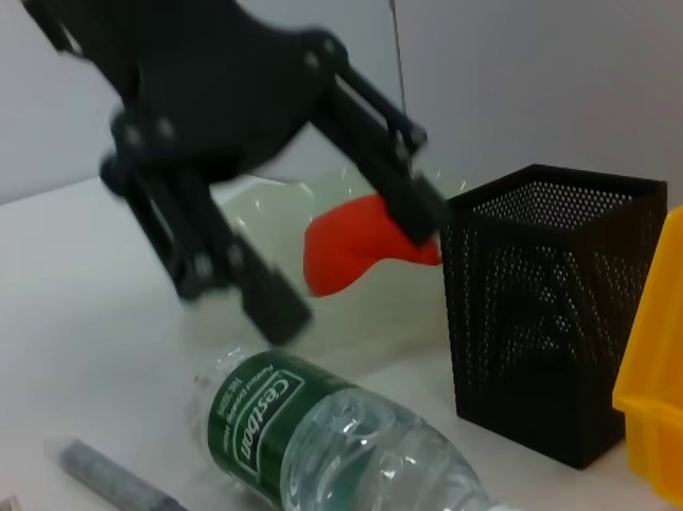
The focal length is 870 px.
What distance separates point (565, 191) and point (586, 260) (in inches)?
3.15

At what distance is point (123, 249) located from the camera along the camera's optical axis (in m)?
0.733

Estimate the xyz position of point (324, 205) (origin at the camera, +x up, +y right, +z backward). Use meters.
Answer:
(0.037, -0.013, -0.640)

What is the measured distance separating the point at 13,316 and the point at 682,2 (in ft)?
1.584

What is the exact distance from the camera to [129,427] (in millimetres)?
461

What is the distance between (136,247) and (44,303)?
0.367 feet

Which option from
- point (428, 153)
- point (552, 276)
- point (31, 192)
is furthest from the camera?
point (31, 192)

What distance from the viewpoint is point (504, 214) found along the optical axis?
1.388ft

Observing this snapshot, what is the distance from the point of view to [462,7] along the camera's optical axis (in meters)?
0.625

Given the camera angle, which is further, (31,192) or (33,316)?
(31,192)

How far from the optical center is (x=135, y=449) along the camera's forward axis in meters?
0.441

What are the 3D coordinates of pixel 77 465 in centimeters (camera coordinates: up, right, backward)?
(-9.9, -12.5, -42.0)

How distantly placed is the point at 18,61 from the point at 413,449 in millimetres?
739

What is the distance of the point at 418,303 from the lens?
1.601 ft

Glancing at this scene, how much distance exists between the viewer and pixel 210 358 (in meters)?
0.523

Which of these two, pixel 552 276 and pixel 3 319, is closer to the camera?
pixel 552 276

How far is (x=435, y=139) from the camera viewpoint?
688mm
